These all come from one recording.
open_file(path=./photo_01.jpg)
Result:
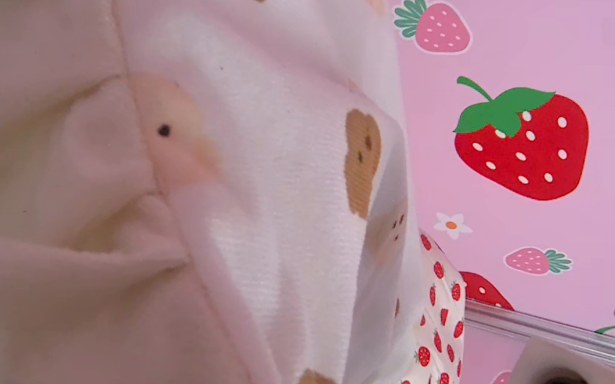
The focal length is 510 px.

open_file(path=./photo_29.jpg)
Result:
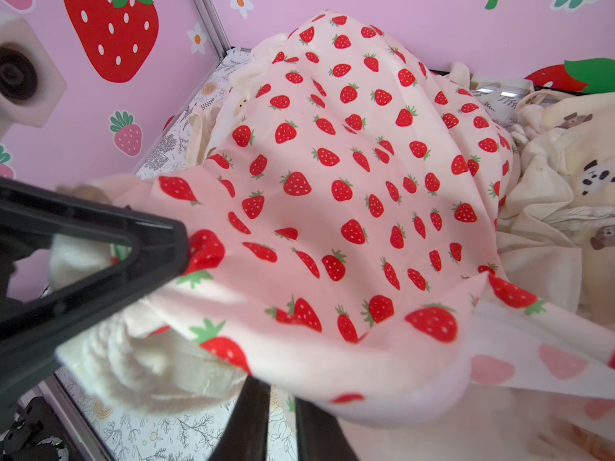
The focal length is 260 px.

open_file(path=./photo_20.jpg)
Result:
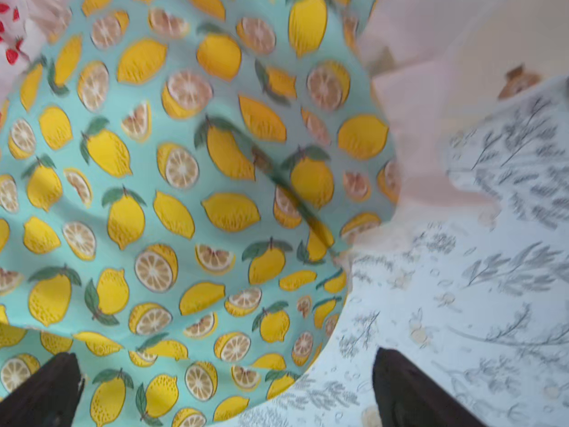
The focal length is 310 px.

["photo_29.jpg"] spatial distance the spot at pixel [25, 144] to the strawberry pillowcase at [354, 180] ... 0.568 m
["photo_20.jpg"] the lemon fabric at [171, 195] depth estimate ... 0.128 m
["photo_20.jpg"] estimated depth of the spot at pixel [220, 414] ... 0.191 m
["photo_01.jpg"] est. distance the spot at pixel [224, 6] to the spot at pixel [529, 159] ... 0.663 m
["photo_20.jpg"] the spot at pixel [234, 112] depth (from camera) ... 0.121 m
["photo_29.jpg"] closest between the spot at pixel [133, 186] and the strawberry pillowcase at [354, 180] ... the spot at pixel [133, 186]
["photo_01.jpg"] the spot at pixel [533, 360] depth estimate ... 0.128 m
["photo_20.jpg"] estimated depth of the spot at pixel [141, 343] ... 0.146 m
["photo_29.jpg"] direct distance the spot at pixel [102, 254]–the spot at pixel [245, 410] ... 0.064 m
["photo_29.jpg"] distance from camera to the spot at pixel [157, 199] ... 0.091 m
